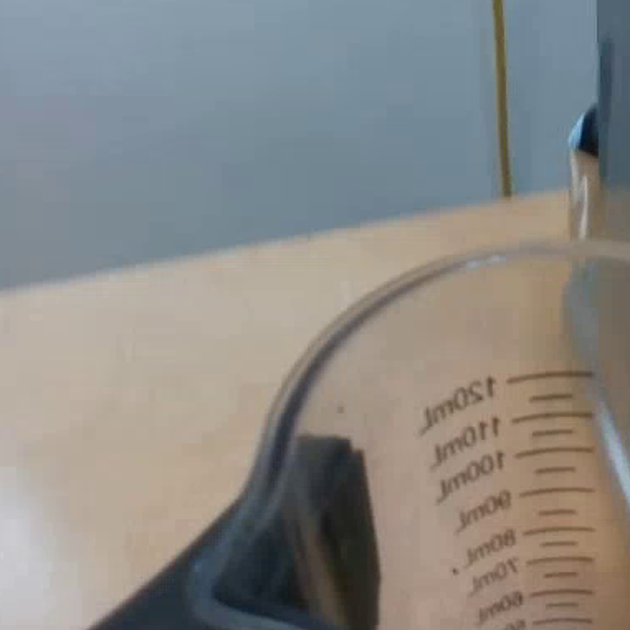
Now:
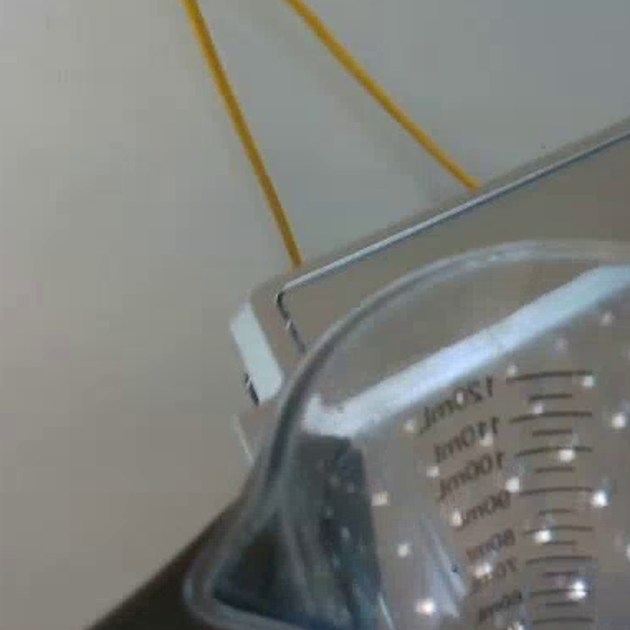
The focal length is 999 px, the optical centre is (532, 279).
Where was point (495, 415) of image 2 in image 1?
moved
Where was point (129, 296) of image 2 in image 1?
[329, 2]
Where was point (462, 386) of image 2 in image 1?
moved
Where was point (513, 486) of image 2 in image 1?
moved
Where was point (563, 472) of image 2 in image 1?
moved
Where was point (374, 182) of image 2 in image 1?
out of view
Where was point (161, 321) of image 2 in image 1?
[349, 39]
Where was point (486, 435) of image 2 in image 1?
moved
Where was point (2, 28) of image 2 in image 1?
out of view
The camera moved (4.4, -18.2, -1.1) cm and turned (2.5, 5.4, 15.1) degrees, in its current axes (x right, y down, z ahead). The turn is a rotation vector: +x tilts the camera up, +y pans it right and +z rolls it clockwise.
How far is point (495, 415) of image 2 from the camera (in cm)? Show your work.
Match in image 1: it moved, so can't triangulate
Depth ~ 11.5 cm
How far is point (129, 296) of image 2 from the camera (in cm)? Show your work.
Match in image 1: (329, 2)
Lens distortion: small
Corrected for the turn = (329, 2) rotated by (-2.5, -5.4, -15.1) degrees = (171, 117)
Shift in y = 117 - 296 = -179 px
Pixels from centre = 117 - 279 = -162 px
Depth = (focal length * move down - pixels from centre * move ahead) / shift = (999 * (-18.2) - (-162) * (-1.1)) / (-179) = (-18181.8 - 178.2) / (-179) = -18360 / (-179) = 102.6 cm
